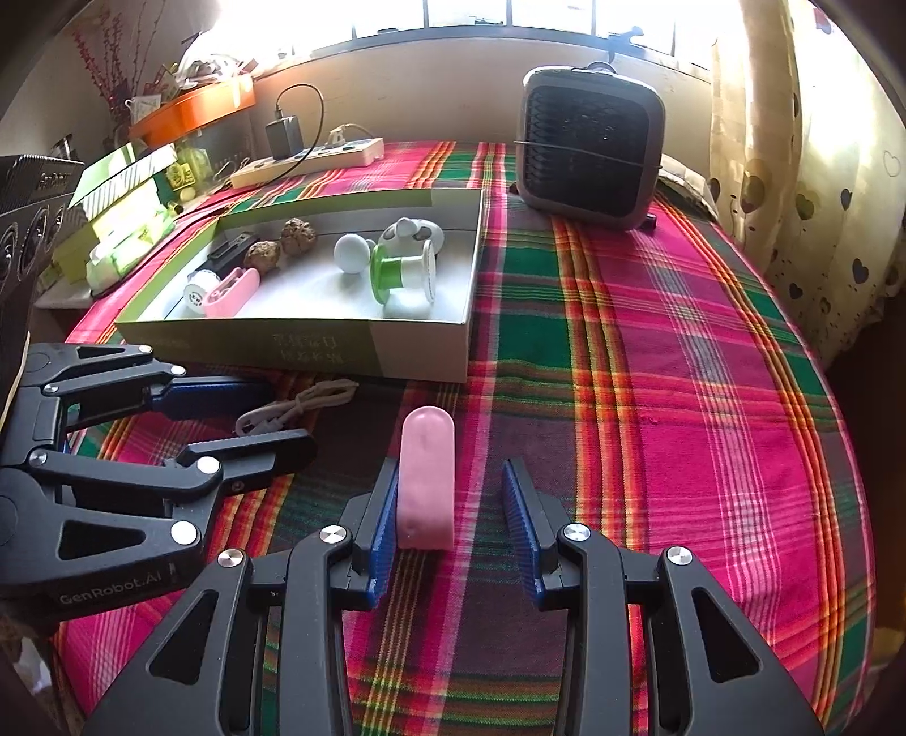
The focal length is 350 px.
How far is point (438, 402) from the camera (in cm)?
15.0
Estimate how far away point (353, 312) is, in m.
0.189
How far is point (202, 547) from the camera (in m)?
0.064
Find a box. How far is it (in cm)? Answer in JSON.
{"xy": [375, 336], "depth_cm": 13.6}
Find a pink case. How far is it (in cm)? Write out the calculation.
Position in the image: (426, 489)
Endpoints: (398, 477), (454, 478)
Apparent size = √((454 − 398)² + (478 − 477)²) = 56 px
Actual size ≈ 1.7 cm
Distance = focal length × actual size ÷ apparent size = 350 × 1.7 ÷ 56 = 10.6 cm
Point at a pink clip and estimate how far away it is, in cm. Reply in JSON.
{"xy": [227, 297], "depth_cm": 18.4}
